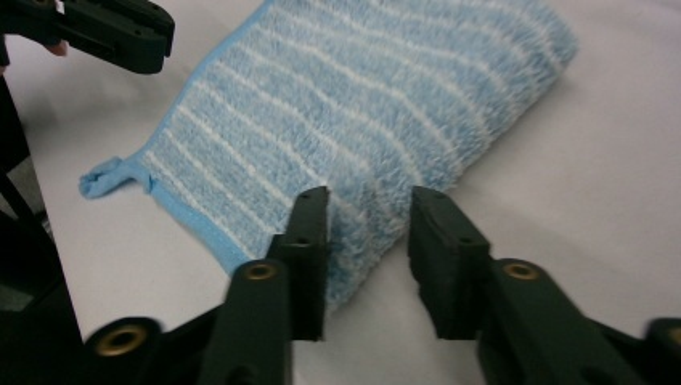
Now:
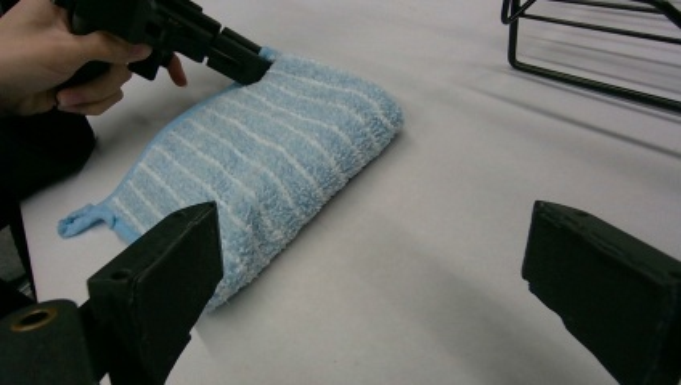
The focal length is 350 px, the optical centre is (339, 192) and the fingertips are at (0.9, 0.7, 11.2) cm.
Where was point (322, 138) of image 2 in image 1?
[463, 82]
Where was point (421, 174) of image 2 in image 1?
[599, 137]
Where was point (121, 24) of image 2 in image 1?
out of view
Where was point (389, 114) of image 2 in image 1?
[561, 49]
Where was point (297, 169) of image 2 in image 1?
[428, 128]
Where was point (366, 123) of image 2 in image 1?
[527, 61]
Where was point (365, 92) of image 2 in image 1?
[524, 10]
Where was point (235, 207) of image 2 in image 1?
[340, 184]
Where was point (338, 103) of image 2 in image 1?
[483, 26]
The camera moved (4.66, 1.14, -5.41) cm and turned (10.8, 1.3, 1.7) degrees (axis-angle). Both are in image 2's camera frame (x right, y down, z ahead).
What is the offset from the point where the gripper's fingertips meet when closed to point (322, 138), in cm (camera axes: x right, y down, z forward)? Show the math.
Same point in image 1: (463, 82)
Lens distortion: small
Corrected for the turn = (463, 82) rotated by (-10.8, -1.3, -1.7) degrees = (447, 148)
Disparity in x = 447 - 322 = 125 px
Pixels from centre = 447 - 339 = 108 px
Depth = (focal length × move right - pixels from centre × move ahead) / disparity = (350 × 4.66 - 108 × (-5.41)) / 125 = (1631 - (-584.28)) / 125 = 2215.28 / 125 = 17.7 cm
Right of the camera = (x - centre x) × depth / focal length = (322 - 339) × 17.7 / 350 = -0.9 cm
Down from the camera = (y - centre y) × depth / focal length = (138 - 192) × 17.7 / 350 = -2.7 cm
From the fingertips = (right, down, depth) - fingertips = (-0.9, -2.7, 17.7) - (0.9, 0.7, 11.2) = (-1.8, -3.4, 6.5) cm
Is that point where the fingertips would close? no
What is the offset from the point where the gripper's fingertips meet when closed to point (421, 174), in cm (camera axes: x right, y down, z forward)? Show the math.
Same point in image 1: (599, 137)
Lens distortion: small
Corrected for the turn = (599, 137) rotated by (-10.8, -1.3, -1.7) degrees = (583, 196)
Disparity in x = 583 - 421 = 162 px
Pixels from centre = 583 - 339 = 244 px
Depth = (focal length × move right - pixels from centre × move ahead) / disparity = (350 × 4.66 - 244 × (-5.41)) / 162 = (1631 - (-1320.04)) / 162 = 2951.04 / 162 = 18.2 cm
Right of the camera = (x - centre x) × depth / focal length = (421 - 339) × 18.2 / 350 = 4.3 cm
Down from the camera = (y - centre y) × depth / focal length = (174 - 192) × 18.2 / 350 = -0.9 cm
From the fingertips = (right, down, depth) - fingertips = (4.3, -0.9, 18.2) - (0.9, 0.7, 11.2) = (3.4, -1.6, 7.0) cm
Is that point where the fingertips would close? no
